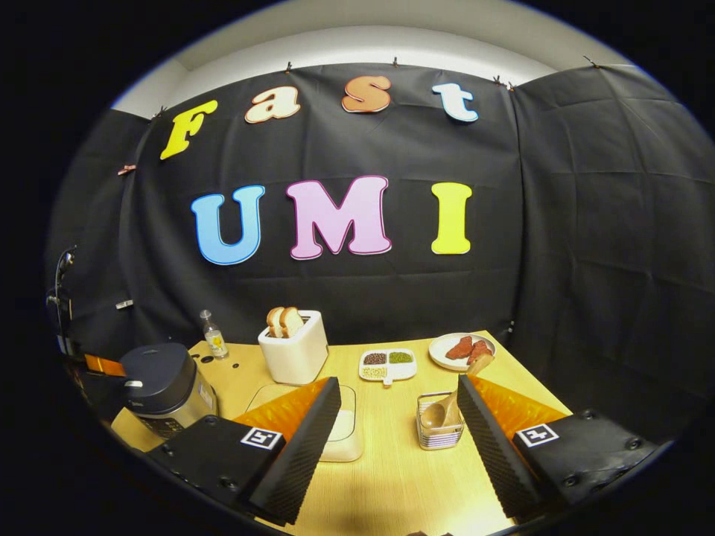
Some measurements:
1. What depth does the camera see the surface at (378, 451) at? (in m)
0.308 m
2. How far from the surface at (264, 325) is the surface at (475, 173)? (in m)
1.053 m
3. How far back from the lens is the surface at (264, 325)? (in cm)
83.2 cm
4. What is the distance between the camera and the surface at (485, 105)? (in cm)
74.6 cm
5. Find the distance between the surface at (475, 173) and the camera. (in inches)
31.3 in
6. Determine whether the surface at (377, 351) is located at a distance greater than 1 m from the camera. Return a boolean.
false
